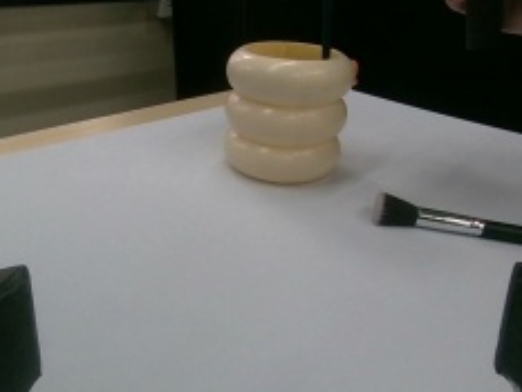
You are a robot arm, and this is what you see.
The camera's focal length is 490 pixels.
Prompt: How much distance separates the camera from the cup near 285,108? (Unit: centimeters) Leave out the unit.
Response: 37.4

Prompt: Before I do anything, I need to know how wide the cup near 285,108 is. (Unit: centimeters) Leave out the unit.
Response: 9.8

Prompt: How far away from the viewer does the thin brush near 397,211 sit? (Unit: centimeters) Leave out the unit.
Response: 35.2

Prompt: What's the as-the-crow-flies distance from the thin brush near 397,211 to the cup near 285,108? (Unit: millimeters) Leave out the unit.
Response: 115

